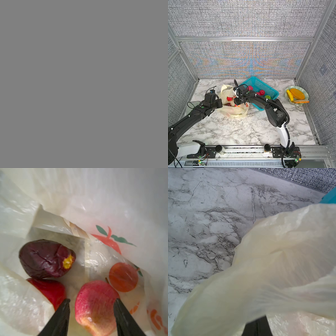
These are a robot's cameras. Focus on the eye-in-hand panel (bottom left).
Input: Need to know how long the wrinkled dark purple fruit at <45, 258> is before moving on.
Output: 7.7 centimeters
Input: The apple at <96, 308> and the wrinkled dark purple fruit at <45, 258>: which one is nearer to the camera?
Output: The apple
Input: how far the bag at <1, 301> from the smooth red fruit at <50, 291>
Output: 5.0 centimeters
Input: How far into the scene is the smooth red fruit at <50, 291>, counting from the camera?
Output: 13.9 centimeters
